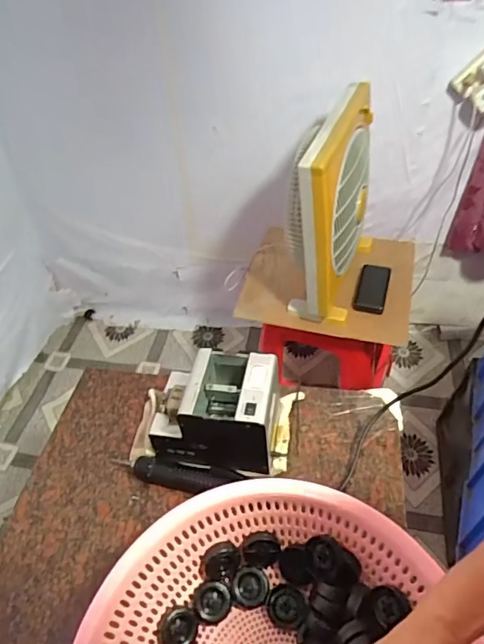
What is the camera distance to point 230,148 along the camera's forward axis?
1382mm

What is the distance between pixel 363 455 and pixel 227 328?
1.129m

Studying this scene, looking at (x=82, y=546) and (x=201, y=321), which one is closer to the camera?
(x=82, y=546)

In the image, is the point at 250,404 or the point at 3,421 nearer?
the point at 250,404

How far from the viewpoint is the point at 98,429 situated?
0.803 meters

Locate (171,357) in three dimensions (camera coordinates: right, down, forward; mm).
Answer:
(-267, 136, 1757)

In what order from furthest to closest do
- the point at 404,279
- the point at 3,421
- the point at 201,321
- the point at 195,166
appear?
the point at 201,321, the point at 3,421, the point at 195,166, the point at 404,279

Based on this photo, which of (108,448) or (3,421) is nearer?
(108,448)

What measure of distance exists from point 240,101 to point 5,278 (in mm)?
991

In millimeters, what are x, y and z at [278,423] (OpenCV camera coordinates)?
(60, 167, 764)

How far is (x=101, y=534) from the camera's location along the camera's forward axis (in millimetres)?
675

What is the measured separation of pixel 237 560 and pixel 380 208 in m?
1.171

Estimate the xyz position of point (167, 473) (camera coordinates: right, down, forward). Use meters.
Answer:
(-0.113, 0.231, 0.706)

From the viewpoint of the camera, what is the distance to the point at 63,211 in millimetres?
1547

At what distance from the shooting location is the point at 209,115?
1162mm

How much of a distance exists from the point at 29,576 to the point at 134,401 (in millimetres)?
302

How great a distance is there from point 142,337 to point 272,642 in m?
1.405

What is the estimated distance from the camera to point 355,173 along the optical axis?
40.46 inches

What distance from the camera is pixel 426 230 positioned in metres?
1.485

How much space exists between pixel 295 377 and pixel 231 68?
3.427ft

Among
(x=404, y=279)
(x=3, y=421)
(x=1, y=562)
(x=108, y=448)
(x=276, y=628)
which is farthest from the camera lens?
(x=3, y=421)

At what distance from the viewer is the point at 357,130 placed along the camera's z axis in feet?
3.422

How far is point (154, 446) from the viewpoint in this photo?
0.715 meters
